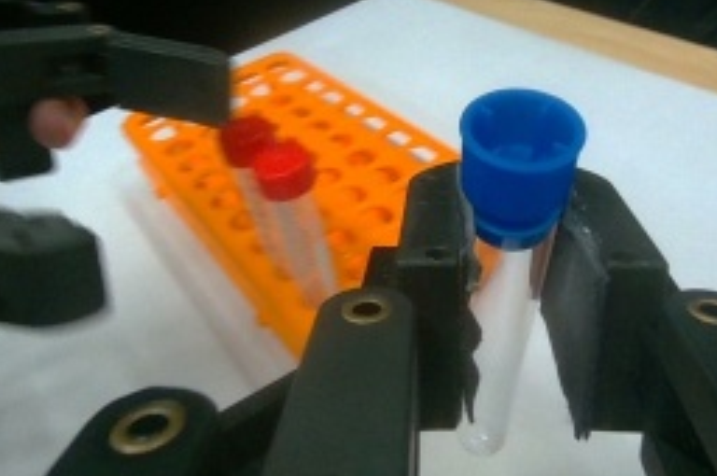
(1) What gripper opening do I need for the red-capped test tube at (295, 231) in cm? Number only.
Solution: 2
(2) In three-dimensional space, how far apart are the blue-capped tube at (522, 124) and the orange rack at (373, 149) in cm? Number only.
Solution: 26
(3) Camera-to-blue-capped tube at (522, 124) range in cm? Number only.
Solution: 7
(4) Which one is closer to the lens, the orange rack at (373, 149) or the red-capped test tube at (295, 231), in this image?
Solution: red-capped test tube
